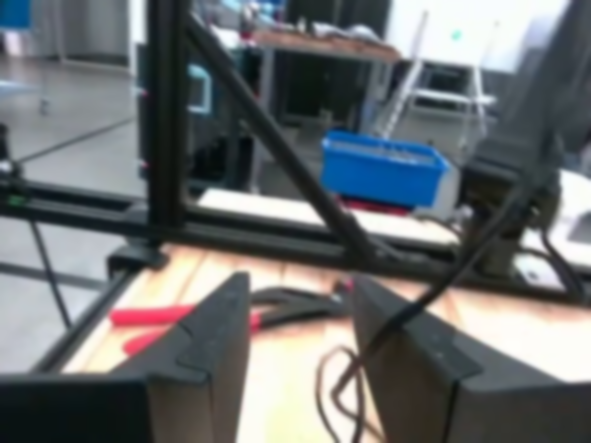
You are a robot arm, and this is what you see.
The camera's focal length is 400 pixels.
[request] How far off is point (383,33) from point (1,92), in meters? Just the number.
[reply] 3.76
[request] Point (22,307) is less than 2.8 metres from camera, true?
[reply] Yes
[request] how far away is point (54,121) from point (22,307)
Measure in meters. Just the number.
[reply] 2.82
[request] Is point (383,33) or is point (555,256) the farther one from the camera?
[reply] point (383,33)
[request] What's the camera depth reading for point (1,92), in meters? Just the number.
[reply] 3.69
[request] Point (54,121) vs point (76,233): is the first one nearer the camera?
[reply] No
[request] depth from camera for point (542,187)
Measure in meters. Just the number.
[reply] 0.39
